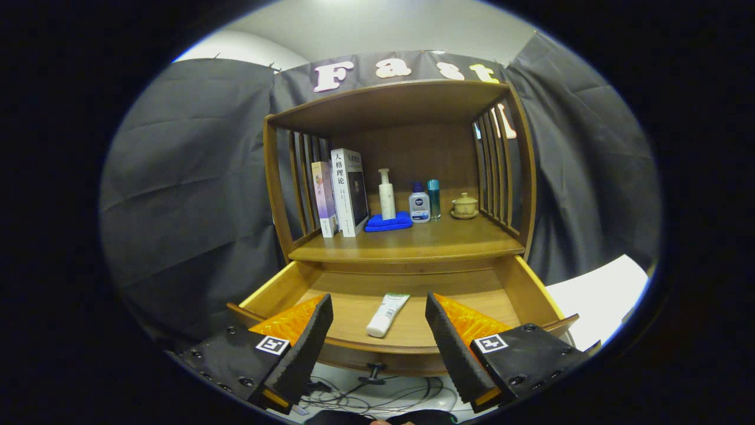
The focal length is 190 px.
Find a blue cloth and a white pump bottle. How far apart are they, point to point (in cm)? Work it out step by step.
Blue cloth: pixel (378, 225), depth ~ 54.3 cm
White pump bottle: pixel (386, 188), depth ~ 57.8 cm
Offset in the image plane ~ 13.0 cm
Depth offset = 57.8 - 54.3 = 3.5 cm
Straight-line distance = sqrt(offset in the image plane**2 + depth offset**2) = sqrt(13.0**2 + 3.5**2) = 13.5 cm
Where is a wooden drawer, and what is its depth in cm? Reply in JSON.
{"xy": [493, 285], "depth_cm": 36.8}
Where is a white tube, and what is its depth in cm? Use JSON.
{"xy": [394, 300], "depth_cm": 36.3}
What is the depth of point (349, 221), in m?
0.509
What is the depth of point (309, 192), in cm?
52.8
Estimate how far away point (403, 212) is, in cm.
65.7
